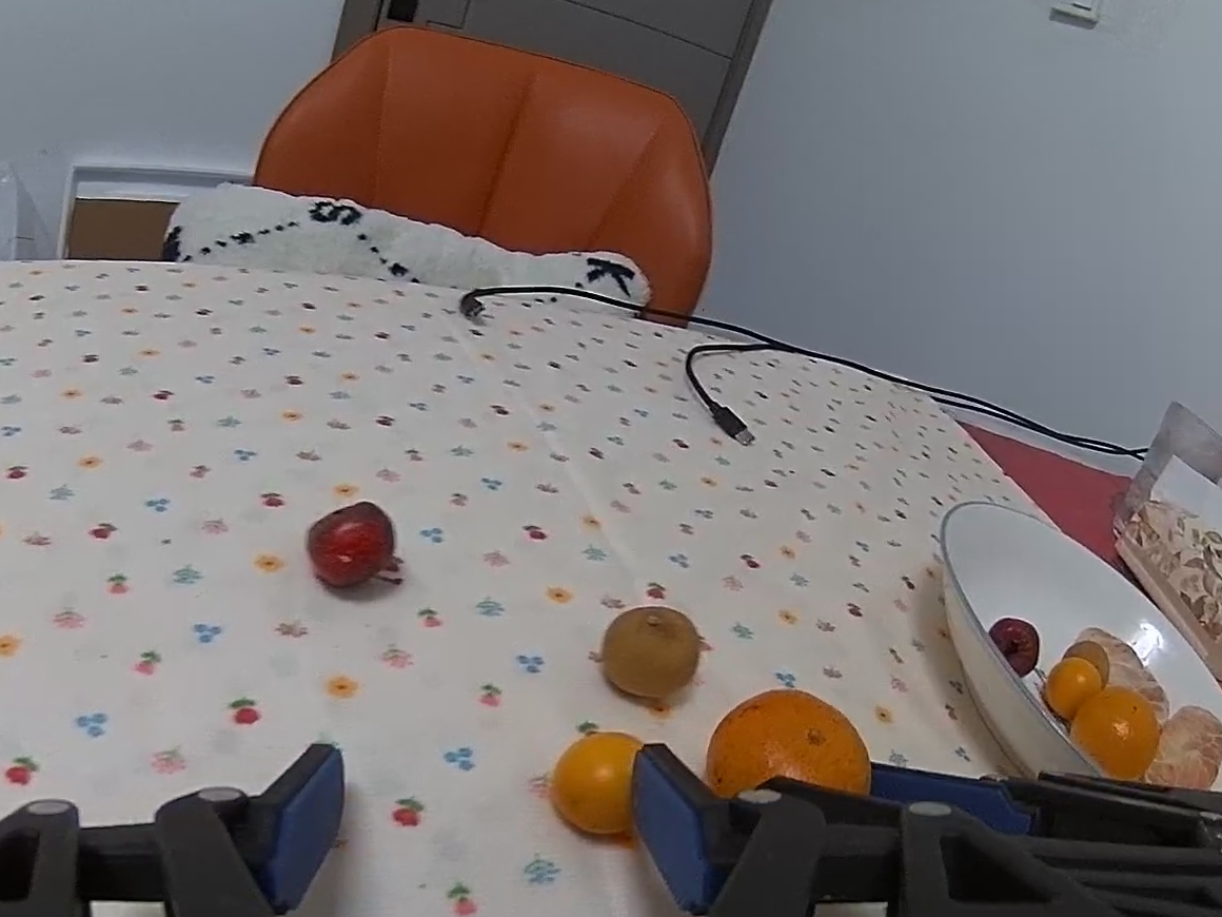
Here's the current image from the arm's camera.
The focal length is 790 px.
Query: A person stands opposite the camera, facing it. Is 'reach right from the brown fruit at (649,652)' the right advice for getting the red fruit at (351,543)?
(A) no (B) yes
Result: (B)
Query: If a tracker's offset is estimated x minus true x (rightward positive), and it put the estimate on the brown fruit at (649,652) when the truth was the red fruit at (351,543), is the offset negative or positive?
(A) negative (B) positive
Result: (B)
Query: Would a gripper entering from the right border of the photo reach the white plate at (1012,562) sooner than one entering from the left border?
(A) no (B) yes
Result: (B)
